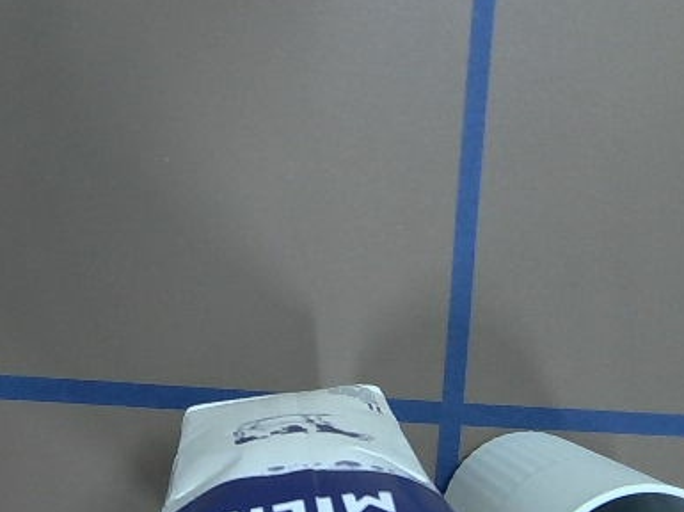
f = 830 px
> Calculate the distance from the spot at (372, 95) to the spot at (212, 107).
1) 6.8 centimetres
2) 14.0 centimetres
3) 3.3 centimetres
1
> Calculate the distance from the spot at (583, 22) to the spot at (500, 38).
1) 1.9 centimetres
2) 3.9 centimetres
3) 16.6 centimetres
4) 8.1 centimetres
2
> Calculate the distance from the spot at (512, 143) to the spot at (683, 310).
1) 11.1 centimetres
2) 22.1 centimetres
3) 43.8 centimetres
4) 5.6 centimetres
1
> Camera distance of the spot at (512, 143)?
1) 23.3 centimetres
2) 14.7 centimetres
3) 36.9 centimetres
3
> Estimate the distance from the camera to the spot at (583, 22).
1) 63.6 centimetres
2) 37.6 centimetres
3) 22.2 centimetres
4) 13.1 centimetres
2
